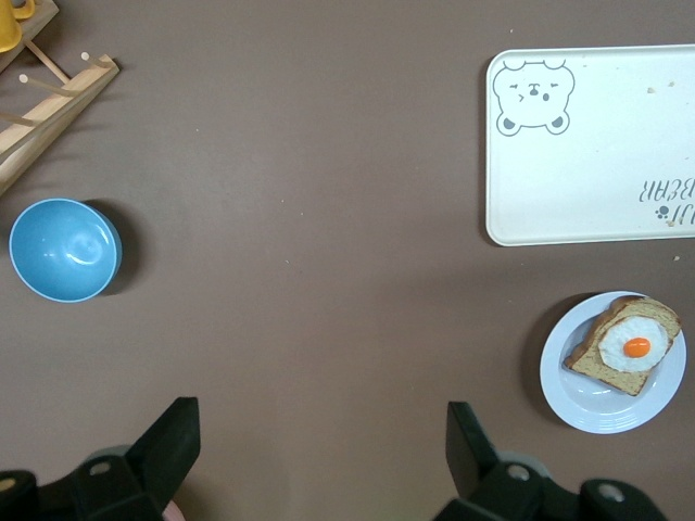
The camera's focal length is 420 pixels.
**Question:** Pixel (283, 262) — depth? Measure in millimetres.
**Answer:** 602

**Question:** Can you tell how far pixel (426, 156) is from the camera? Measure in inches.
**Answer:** 23.2

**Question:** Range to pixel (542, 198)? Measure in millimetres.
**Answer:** 602

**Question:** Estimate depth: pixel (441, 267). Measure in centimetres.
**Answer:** 61.3

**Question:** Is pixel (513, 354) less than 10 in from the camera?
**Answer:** no

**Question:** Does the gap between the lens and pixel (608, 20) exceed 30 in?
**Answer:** no

